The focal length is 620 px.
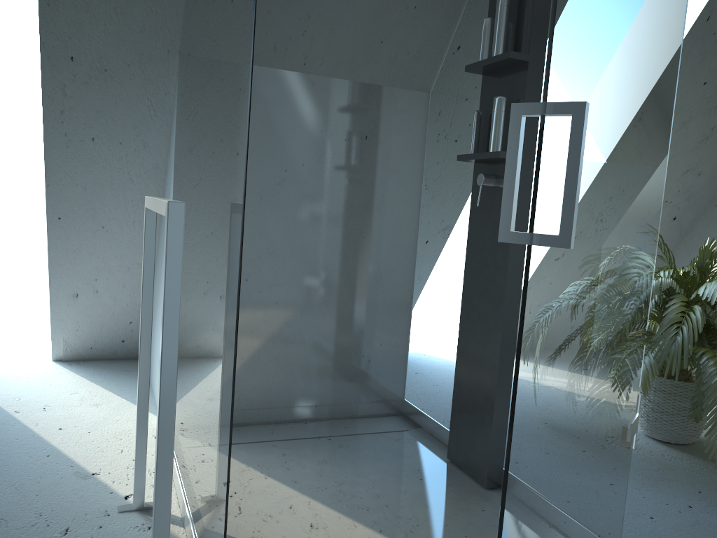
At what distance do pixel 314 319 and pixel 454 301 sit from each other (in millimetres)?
569

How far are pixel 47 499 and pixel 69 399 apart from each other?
89 centimetres

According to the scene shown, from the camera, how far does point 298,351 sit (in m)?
2.49

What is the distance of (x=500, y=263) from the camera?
1.98 meters

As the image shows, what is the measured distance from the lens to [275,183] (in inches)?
93.4

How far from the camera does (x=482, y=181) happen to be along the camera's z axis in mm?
1998

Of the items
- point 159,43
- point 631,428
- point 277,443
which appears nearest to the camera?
point 631,428

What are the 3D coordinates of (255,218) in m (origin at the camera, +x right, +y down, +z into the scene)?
(-0.39, -0.19, 2.36)

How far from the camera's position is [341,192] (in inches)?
97.6

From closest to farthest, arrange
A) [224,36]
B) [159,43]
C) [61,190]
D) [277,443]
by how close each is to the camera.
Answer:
[224,36] < [159,43] < [277,443] < [61,190]

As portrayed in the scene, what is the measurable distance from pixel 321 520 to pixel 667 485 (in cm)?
124

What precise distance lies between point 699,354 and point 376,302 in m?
1.21

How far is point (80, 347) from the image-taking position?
3.08 m

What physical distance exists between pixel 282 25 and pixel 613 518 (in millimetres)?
1849

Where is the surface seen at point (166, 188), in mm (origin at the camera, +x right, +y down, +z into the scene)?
(-751, -314, 2435)

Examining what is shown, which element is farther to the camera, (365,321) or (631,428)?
(365,321)

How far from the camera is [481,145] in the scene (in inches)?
82.6

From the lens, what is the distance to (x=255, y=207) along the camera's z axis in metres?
2.35

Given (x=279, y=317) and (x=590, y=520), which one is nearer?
(x=590, y=520)

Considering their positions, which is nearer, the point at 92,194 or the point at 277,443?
the point at 277,443

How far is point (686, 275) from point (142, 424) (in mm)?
2245

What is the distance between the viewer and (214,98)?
1438 millimetres

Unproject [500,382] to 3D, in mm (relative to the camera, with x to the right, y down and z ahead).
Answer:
(455, 363, 1982)
